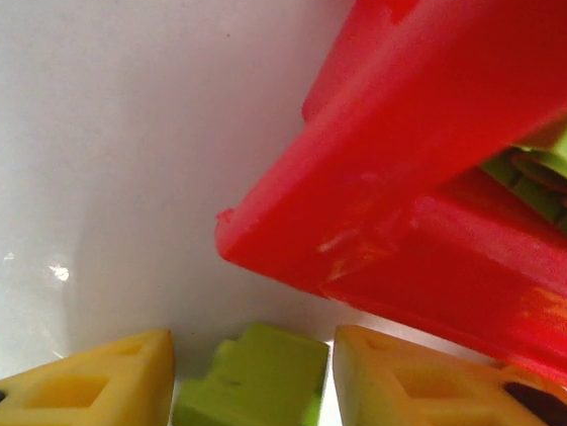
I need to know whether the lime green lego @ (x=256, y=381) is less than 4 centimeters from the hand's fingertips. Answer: yes
